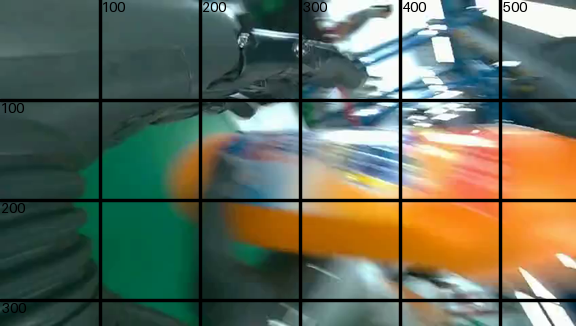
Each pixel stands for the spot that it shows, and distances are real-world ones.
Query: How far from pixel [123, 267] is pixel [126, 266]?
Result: 0.3cm
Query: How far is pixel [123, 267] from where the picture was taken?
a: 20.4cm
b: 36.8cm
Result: b
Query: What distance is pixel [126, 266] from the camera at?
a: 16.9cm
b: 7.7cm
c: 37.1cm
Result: c
